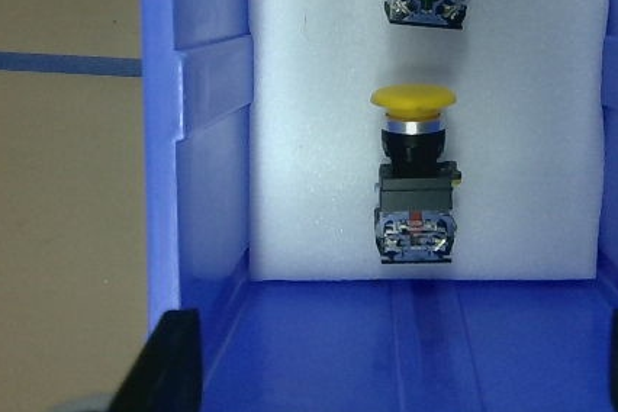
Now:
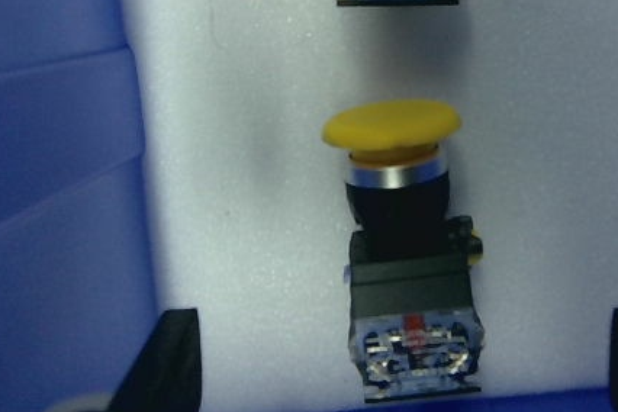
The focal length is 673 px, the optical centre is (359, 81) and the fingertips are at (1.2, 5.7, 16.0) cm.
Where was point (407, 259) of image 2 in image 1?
[416, 178]
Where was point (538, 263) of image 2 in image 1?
[495, 195]
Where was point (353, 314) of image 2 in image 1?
[379, 208]
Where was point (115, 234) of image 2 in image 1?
[235, 150]
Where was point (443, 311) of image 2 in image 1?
[433, 211]
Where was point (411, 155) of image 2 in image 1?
[424, 116]
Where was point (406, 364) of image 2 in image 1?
[408, 242]
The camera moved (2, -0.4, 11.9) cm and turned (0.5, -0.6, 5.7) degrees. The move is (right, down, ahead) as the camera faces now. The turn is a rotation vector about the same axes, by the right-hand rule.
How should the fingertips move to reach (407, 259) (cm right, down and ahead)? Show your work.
Same point in image 1: (416, 178)
Lens distortion: small
Without the rotation = (416, 178) rotated by (-0.5, 0.6, -5.7) degrees = (433, 178)
Disparity in y = 178 - 259 = -81 px
Pixels from centre = 178 - 81 = 97 px
Depth = (focal length * move down - pixels from centre * move ahead) / disparity = (673 * (-0.4) - 97 * 11.9) / (-81) = (-269.2 - 1154.3) / (-81) = -1423.5 / (-81) = 17.6 cm
Right of the camera = (x - centre x) * depth / focal length = (407 - 359) * 17.6 / 673 = 1.3 cm
Down from the camera = (y - centre y) * depth / focal length = (259 - 81) * 17.6 / 673 = 4.7 cm
From the fingertips = (right, down, depth) - fingertips = (1.3, 4.7, 17.6) - (1.2, 5.7, 16.0) = (0.1, -1.0, 1.6) cm
Between the fingers? no
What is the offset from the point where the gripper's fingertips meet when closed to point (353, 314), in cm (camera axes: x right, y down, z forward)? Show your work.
Same point in image 1: (379, 208)
Lens distortion: small
Without the rotation = (379, 208) rotated by (-0.5, 0.6, -5.7) degrees = (399, 211)
Disparity in y = 211 - 314 = -103 px
Pixels from centre = 211 - 81 = 130 px
Depth = (focal length * move down - pixels from centre * move ahead) / disparity = (673 * (-0.4) - 130 * 11.9) / (-103) = (-269.2 - 1547) / (-103) = -1816.2 / (-103) = 17.6 cm
Right of the camera = (x - centre x) * depth / focal length = (353 - 359) * 17.6 / 673 = -0.2 cm
Down from the camera = (y - centre y) * depth / focal length = (314 - 81) * 17.6 / 673 = 6.1 cm
From the fingertips = (right, down, depth) - fingertips = (-0.2, 6.1, 17.6) - (1.2, 5.7, 16.0) = (-1.4, 0.4, 1.6) cm
Between the fingers? no
